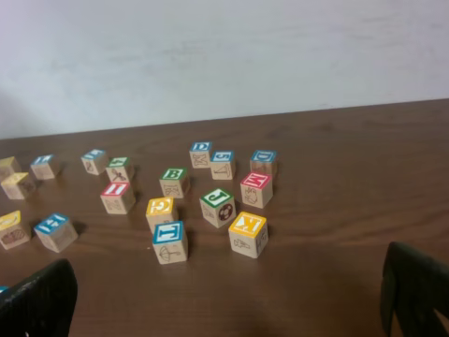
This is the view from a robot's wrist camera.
Q: With respect to the TCP, which is closer, the yellow block at (247,225) or the green block at (218,196)?
A: the yellow block
